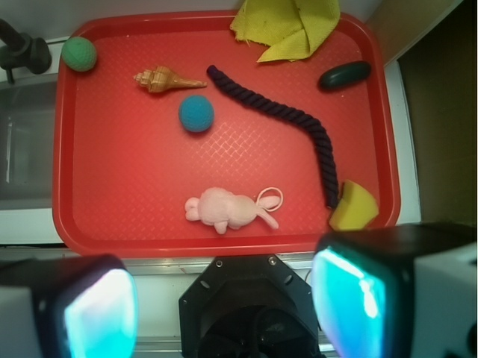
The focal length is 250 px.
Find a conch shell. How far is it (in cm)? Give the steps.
Pixel: (168, 80)
Edge pixels: (168, 68), (171, 89)
Apparent span = √((171 − 168)² + (89 − 68)²) = 21 px
True span ≈ 2.3 cm
Depth = focal length × true span / apparent span = 250 × 2.3 / 21 = 27.4 cm
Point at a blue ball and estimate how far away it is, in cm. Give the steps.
Pixel: (196, 113)
Edge pixels: (193, 94), (199, 132)
Apparent span = √((199 − 193)² + (132 − 94)²) = 38 px
True span ≈ 4.3 cm
Depth = focal length × true span / apparent span = 250 × 4.3 / 38 = 28.3 cm
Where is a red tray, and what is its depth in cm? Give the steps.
Pixel: (112, 194)
Edge pixels: (54, 140), (391, 125)
Apparent span = √((391 − 54)² + (140 − 125)²) = 337 px
True span ≈ 40.2 cm
Depth = focal length × true span / apparent span = 250 × 40.2 / 337 = 29.8 cm
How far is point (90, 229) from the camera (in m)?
0.286
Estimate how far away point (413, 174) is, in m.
0.301
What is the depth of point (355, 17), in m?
0.299
